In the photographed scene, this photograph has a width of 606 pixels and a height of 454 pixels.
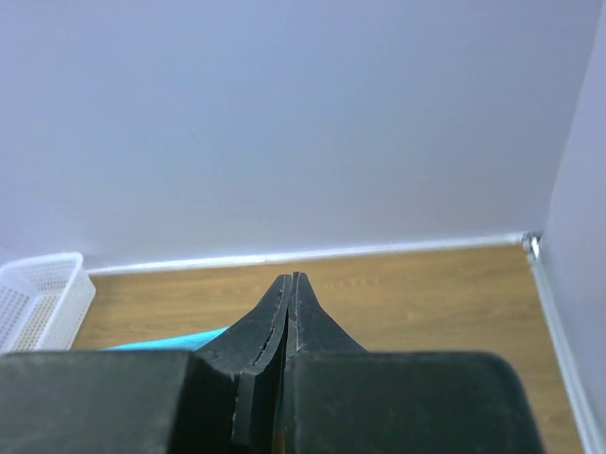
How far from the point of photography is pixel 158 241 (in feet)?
2.767

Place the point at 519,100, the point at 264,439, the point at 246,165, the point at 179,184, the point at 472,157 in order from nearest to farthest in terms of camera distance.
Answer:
the point at 264,439 < the point at 519,100 < the point at 472,157 < the point at 246,165 < the point at 179,184

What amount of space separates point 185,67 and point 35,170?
40.4 centimetres

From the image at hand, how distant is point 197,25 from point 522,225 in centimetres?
61.5

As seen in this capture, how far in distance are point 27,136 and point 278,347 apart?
0.757m

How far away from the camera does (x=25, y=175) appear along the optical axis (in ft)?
2.401

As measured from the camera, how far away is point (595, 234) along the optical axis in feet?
1.533

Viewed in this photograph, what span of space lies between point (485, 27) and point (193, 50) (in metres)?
0.357

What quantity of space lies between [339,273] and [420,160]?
0.270 metres

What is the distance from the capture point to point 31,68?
0.550 metres

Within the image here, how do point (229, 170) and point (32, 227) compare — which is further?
point (32, 227)

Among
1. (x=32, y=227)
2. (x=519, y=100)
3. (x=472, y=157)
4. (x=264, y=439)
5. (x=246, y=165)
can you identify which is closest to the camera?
(x=264, y=439)

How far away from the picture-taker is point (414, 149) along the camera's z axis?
1.911ft

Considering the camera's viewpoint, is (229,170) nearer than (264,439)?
No

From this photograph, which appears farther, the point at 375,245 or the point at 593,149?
the point at 375,245

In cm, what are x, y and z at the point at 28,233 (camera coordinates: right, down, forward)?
(-63.6, 1.5, 89.0)

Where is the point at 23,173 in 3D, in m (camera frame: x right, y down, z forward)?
(-0.528, -0.101, 0.728)

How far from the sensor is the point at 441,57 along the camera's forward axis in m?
0.472

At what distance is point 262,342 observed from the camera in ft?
0.269

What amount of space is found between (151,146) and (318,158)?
275 millimetres

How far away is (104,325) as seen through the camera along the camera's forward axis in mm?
838

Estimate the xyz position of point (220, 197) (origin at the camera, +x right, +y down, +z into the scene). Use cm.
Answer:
(-15.2, -5.4, 71.1)

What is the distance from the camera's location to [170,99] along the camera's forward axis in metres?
0.562
